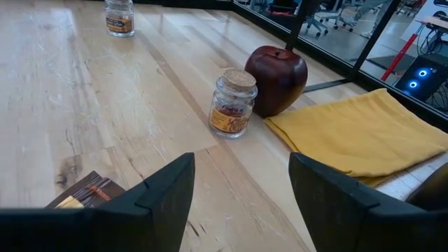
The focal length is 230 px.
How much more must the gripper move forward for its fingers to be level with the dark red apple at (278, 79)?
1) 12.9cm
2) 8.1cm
1) 12.9cm
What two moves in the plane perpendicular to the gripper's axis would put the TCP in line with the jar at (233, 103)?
0.2cm to the left, 0.2cm up
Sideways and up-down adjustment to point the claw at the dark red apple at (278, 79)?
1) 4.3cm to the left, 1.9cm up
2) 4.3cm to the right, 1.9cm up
2) 4.3cm to the right, 1.9cm up
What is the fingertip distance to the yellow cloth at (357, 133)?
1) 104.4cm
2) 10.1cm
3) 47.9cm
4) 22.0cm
4) 22.0cm
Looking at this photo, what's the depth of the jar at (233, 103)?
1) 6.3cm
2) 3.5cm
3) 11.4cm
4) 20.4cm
4) 20.4cm
